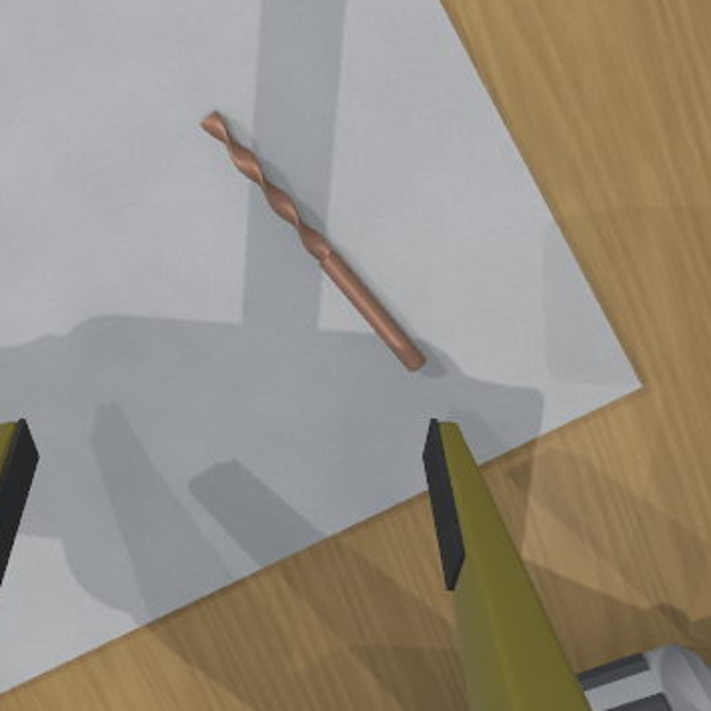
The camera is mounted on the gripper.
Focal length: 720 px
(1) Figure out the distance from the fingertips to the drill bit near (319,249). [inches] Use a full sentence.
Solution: The drill bit near (319,249) is located 1.7 in from the end effector's fingertips.
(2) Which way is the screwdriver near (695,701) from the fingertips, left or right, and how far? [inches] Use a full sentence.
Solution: Measured sideways from the fingers, the position of the screwdriver near (695,701) is 3.6 in to the right.
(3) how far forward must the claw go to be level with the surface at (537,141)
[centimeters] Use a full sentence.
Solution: Looking down the gripper's axis, the fingertips are behind the surface at (537,141) by 4.1 cm.
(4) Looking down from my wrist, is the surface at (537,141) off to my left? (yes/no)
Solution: no
